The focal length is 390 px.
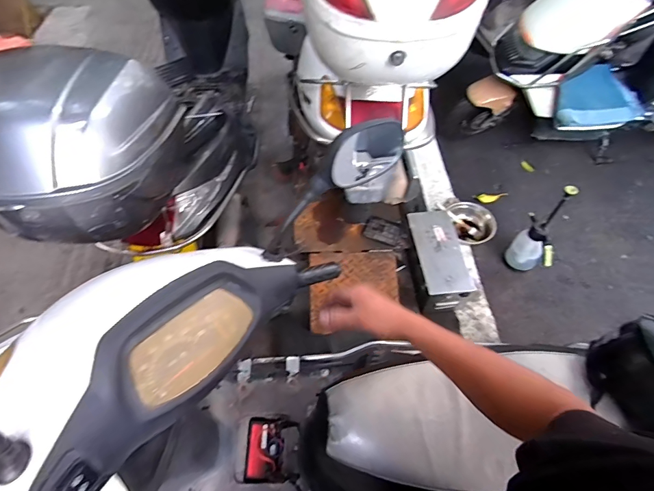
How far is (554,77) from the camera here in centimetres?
167.8

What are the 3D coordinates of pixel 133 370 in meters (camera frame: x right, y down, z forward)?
(-0.212, 0.137, 0.421)

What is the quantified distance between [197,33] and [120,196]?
136.2 centimetres

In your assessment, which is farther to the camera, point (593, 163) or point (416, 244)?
point (593, 163)

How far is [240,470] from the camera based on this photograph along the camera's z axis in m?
0.99

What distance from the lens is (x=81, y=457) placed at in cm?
34.9

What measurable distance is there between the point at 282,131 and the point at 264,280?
1.76 m

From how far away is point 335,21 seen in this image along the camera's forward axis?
0.69 metres

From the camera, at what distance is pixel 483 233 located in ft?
6.12

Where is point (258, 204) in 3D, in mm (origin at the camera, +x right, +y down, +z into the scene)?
(-335, -200, 1907)

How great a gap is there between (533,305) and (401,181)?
0.83 meters

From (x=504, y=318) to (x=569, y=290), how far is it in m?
0.31

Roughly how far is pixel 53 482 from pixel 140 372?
121 millimetres

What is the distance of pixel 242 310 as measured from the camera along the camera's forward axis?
0.54 metres

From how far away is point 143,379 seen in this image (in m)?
0.42

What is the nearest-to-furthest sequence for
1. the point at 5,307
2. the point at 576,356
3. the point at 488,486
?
the point at 488,486 → the point at 576,356 → the point at 5,307

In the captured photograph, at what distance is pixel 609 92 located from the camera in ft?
6.32

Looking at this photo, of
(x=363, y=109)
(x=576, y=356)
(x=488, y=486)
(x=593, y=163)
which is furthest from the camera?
(x=593, y=163)

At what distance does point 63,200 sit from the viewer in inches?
26.60

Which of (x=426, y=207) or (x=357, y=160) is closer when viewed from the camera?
(x=357, y=160)

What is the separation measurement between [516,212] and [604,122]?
631mm

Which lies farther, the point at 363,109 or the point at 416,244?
the point at 416,244

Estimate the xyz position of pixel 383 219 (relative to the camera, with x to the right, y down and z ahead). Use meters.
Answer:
(0.245, -0.112, 1.686)
